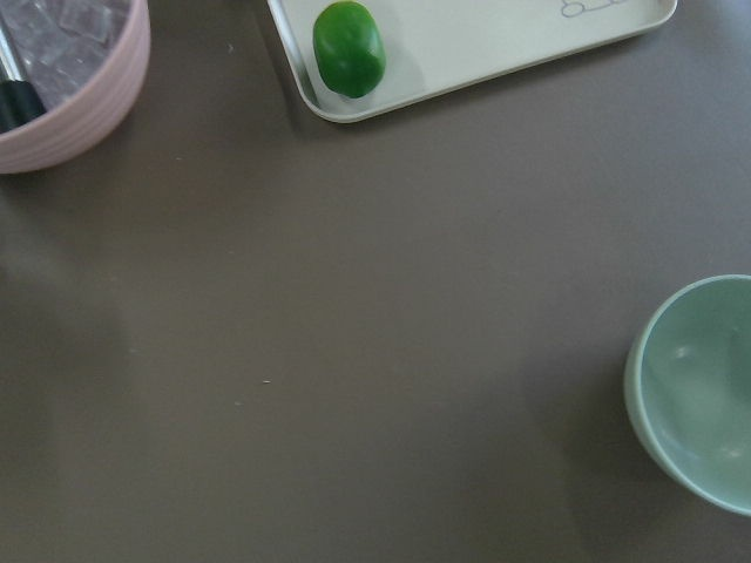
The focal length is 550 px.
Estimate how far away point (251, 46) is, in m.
0.412
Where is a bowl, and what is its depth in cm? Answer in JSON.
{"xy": [74, 126], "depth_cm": 31.1}
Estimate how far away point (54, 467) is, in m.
0.334
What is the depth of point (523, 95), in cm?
40.9
